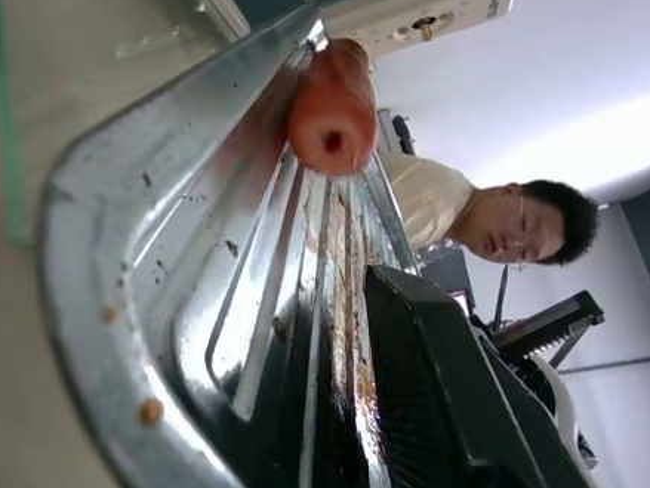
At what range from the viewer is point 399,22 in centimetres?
40.1

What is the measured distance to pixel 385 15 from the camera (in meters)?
0.393

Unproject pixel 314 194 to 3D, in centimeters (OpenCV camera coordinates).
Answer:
(-0.3, -1.2, 13.7)

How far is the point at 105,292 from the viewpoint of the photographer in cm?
5.5

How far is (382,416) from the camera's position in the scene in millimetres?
80

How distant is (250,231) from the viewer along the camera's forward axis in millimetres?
90

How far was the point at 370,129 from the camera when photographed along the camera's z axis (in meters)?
0.123

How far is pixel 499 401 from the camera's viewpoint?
65 mm

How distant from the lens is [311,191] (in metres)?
0.135

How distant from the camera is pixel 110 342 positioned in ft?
0.174

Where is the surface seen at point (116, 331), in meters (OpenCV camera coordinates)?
(-0.020, 0.008, 0.054)

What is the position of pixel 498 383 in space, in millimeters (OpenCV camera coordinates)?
(20, 16, 68)
